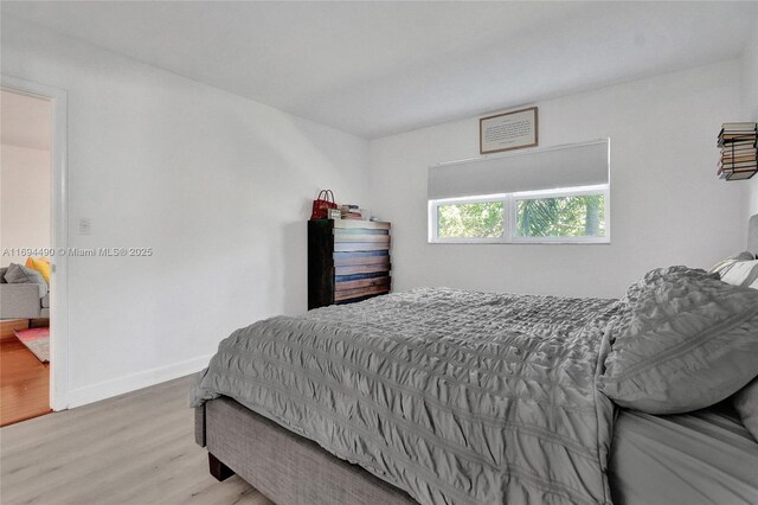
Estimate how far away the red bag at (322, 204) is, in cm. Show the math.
Opposite edges: (324, 189), (324, 219)
True span ≈ 33.8 cm
Span in the image = 219 - 189 = 30 px
Focal length ≈ 360 px
Depth = focal length · true span / span in the image = 360 · 33.8 / 30 = 405.6 cm
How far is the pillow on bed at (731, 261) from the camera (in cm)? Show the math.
Opposite edges: (710, 270), (757, 254)
True span ≈ 25.3 cm
Span in the image = √((757 - 710)² + (270 - 254)²) = 50 px
Depth = focal length · true span / span in the image = 360 · 25.3 / 50 = 182.2 cm
